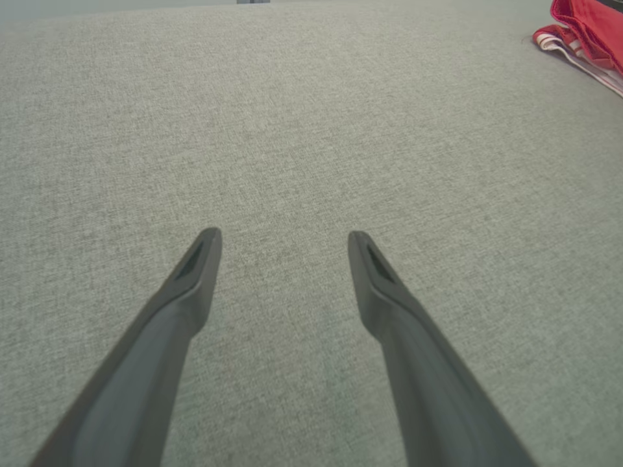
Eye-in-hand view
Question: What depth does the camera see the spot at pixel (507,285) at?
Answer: approximately 16.2 centimeters

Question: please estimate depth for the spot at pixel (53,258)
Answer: approximately 11.9 centimeters

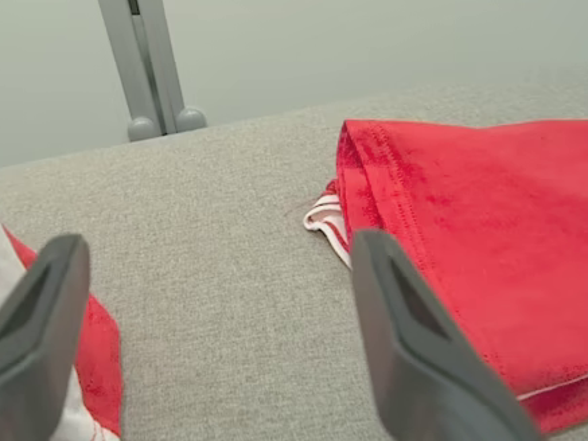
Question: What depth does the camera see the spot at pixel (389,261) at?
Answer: approximately 10.2 centimeters

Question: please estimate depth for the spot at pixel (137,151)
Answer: approximately 49.6 centimeters

